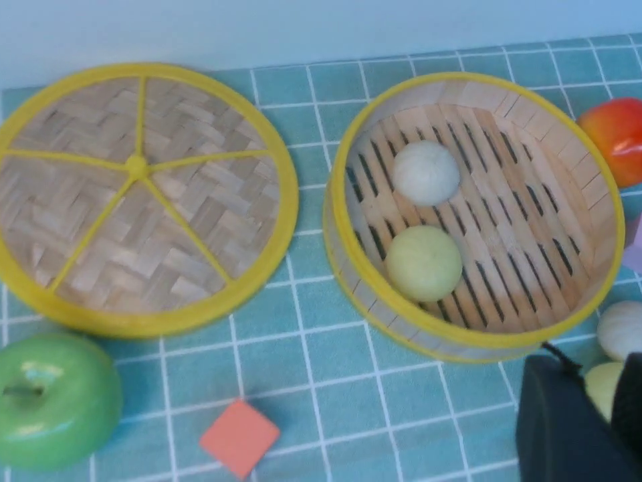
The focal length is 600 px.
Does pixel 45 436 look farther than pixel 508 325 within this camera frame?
No

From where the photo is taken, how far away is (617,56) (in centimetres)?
60.7

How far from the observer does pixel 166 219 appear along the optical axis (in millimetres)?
426

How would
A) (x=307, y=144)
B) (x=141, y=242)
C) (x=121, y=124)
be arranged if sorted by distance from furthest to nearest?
1. (x=307, y=144)
2. (x=121, y=124)
3. (x=141, y=242)

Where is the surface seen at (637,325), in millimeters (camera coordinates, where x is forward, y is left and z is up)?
(445, -239, -64)

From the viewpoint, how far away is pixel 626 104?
48.3 centimetres

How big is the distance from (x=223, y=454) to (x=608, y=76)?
1.664 ft

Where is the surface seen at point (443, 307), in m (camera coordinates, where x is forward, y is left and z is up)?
(0.443, -0.091, -0.049)

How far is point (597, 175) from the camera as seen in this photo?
0.469m

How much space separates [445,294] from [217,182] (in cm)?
18.4

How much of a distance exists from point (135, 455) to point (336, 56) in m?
0.359

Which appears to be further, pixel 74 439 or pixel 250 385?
pixel 250 385

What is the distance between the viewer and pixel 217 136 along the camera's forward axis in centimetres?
46.3

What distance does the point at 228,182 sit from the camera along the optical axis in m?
0.449

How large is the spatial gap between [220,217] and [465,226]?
18.8 cm

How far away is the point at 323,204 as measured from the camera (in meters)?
0.474

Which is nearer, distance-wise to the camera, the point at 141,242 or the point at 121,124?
the point at 141,242

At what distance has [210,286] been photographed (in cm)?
42.4

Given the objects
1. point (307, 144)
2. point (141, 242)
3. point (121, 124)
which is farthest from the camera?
point (307, 144)

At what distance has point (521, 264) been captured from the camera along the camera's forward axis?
1.522ft

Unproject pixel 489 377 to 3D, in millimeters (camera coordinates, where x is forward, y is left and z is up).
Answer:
(450, -127, -104)

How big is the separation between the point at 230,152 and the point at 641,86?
42.5 cm

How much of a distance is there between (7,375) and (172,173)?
169 millimetres
